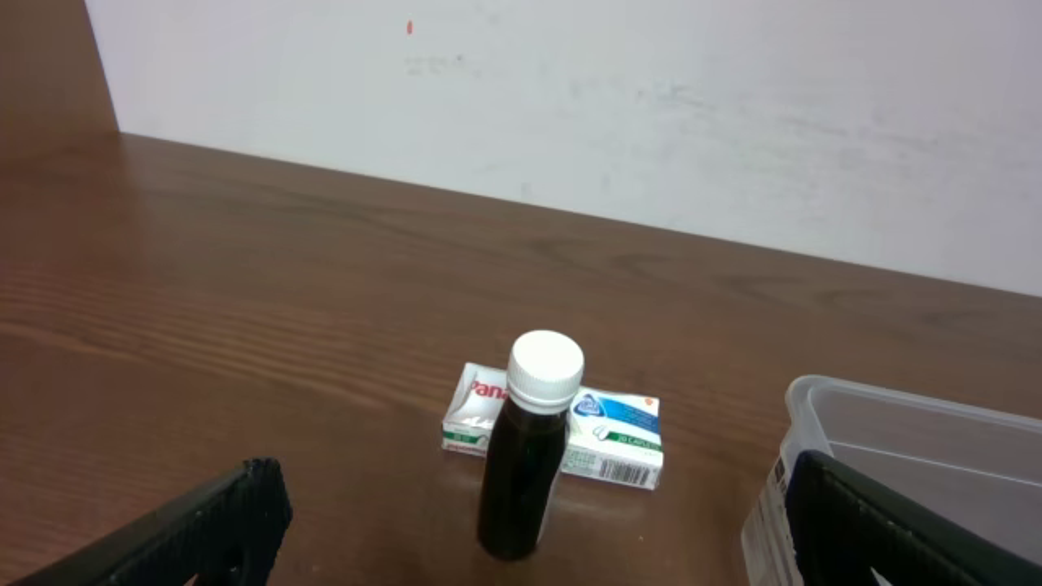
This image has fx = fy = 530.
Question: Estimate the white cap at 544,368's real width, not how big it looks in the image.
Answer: Probably around 2.9 centimeters.

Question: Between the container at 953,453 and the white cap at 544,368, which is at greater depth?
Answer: The container, I'd say.

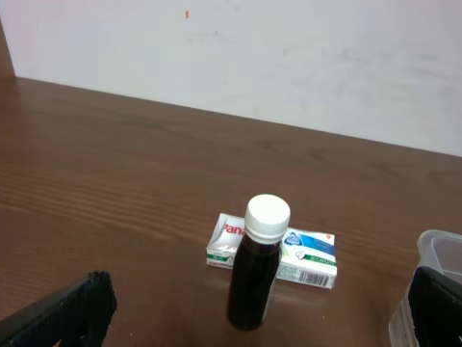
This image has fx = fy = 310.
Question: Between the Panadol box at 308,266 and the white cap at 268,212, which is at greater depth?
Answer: The Panadol box, I'd say.

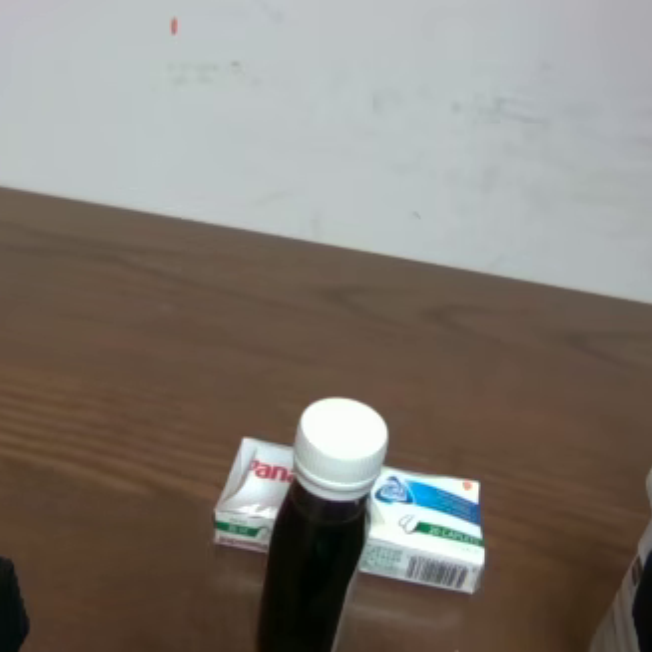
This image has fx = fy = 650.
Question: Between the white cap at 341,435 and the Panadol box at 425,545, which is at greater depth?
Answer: The Panadol box, I'd say.

